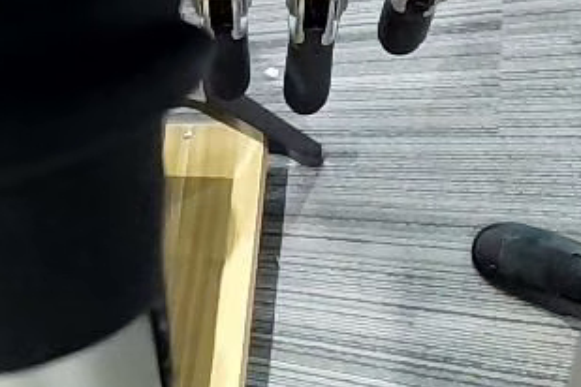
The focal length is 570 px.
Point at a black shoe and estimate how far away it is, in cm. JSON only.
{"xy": [551, 271], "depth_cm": 49.2}
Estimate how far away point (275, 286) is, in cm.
61.8
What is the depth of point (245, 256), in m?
0.544
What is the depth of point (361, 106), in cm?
62.0
